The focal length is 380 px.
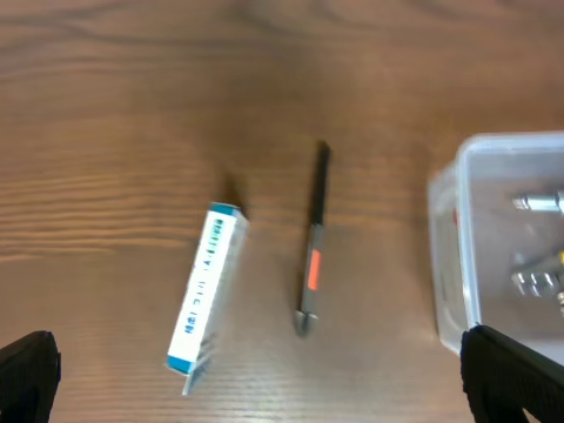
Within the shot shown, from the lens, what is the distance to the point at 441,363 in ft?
1.203

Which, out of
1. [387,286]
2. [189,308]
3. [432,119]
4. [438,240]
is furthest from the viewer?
[432,119]

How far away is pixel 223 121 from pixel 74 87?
0.557ft

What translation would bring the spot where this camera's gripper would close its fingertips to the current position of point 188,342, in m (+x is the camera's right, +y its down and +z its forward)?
(-0.069, 0.067, 0.197)

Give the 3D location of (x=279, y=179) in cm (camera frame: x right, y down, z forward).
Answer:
(-0.3, -3.3, 39.3)

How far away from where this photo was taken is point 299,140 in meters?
0.399

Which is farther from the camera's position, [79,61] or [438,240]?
[79,61]

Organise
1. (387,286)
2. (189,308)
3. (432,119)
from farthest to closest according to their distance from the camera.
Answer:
(432,119) → (387,286) → (189,308)

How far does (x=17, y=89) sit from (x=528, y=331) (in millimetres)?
586

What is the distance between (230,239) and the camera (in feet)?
1.015

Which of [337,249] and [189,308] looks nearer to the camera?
[189,308]

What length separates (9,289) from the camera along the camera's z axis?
0.375 metres

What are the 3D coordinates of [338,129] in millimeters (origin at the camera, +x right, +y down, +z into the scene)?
(59, -85, 401)

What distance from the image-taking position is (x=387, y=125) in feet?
1.318

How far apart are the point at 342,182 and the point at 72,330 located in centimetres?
30.8

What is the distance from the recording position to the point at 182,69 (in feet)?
1.346

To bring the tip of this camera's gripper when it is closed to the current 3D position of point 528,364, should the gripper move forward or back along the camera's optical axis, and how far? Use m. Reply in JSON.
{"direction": "back", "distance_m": 0.022}

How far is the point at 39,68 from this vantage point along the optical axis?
410mm

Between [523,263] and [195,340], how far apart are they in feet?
1.056

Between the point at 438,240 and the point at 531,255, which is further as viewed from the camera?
the point at 531,255

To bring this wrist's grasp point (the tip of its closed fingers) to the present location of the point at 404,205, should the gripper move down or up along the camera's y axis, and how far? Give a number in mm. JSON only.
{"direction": "up", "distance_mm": 40}

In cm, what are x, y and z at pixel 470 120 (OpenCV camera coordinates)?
(19.7, -9.6, 40.3)

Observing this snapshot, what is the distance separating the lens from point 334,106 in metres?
0.405

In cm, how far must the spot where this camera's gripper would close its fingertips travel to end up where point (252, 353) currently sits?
29.2

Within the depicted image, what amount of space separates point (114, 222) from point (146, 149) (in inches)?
3.24

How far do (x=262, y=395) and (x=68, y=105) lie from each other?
36.2 cm

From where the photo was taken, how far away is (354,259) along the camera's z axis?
1.251 ft
